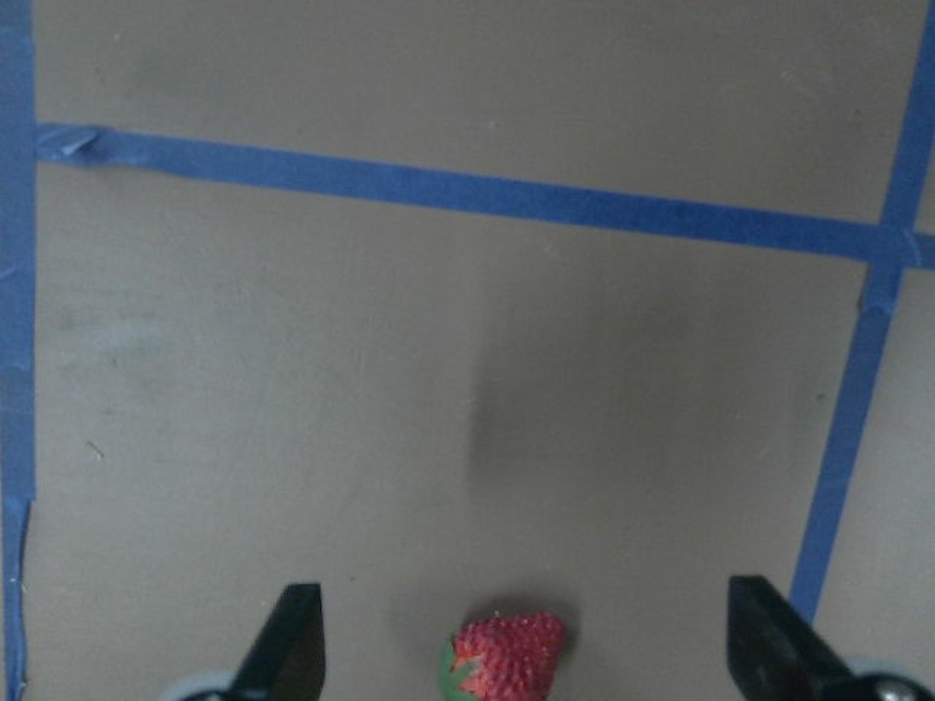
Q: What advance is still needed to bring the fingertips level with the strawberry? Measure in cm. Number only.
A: 2.1
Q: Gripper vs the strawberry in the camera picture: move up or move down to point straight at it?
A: down
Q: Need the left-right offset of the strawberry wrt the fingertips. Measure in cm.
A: left: 0.4
